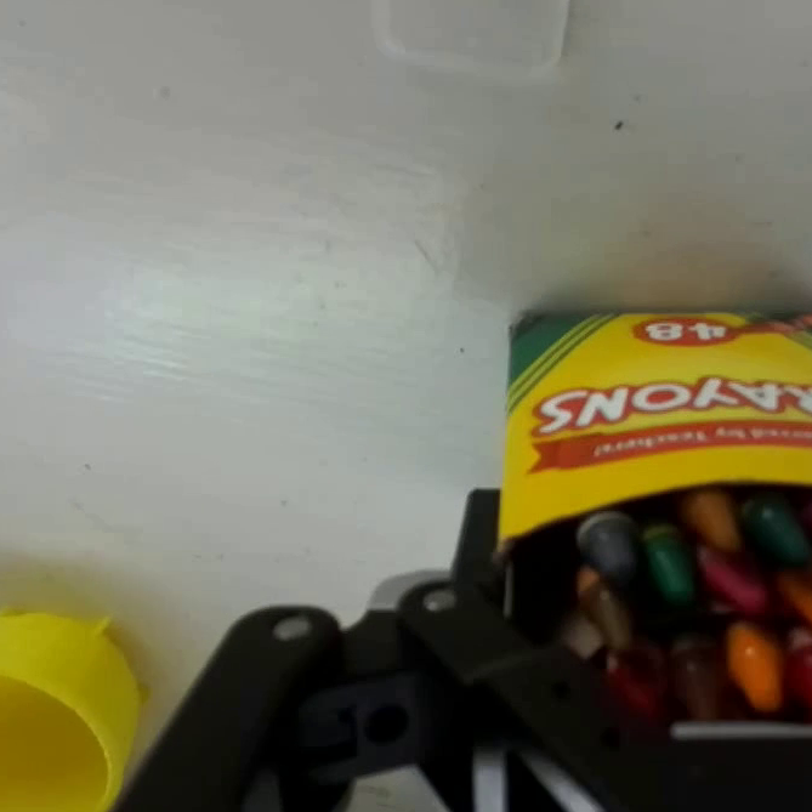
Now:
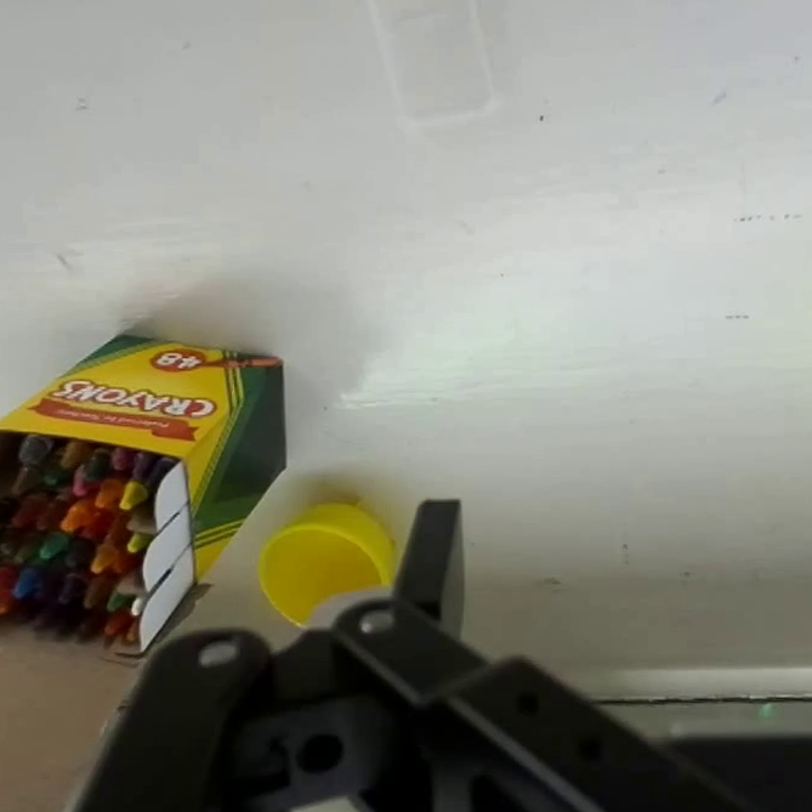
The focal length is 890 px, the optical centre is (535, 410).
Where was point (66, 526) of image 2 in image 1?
out of view
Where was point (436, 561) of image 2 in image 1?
on the gripper
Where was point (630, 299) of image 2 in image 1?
hidden
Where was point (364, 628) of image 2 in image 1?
on the gripper
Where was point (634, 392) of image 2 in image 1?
hidden
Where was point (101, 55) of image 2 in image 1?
out of view
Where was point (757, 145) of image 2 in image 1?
out of view
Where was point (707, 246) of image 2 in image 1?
hidden
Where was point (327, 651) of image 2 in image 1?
on the gripper
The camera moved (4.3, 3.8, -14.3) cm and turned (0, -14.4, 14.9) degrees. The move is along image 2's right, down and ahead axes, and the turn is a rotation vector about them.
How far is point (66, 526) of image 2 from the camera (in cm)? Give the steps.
In image 1: out of view, so can't triangulate
Depth by eye: about 29.7 cm
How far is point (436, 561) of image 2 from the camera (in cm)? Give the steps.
In image 1: it moves with the camera, so can't triangulate
Depth by eye: about 13.3 cm
